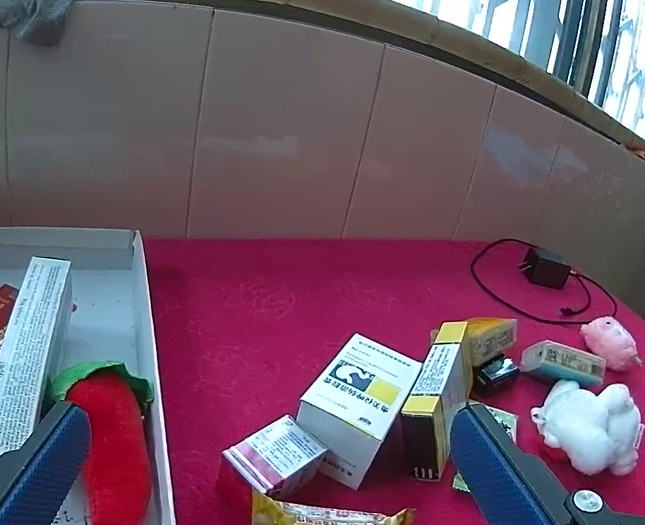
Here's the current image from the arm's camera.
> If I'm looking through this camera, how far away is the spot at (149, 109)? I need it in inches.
It's 15.2 inches away.
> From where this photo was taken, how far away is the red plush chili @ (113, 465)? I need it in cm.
17.1 centimetres, roughly.
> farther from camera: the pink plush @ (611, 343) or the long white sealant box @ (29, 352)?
The pink plush is more distant.
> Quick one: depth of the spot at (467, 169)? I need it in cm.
59.9 centimetres, roughly.
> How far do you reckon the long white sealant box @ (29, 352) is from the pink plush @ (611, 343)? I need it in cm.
Looks like 53.9 centimetres.
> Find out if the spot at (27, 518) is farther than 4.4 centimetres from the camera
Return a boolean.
True
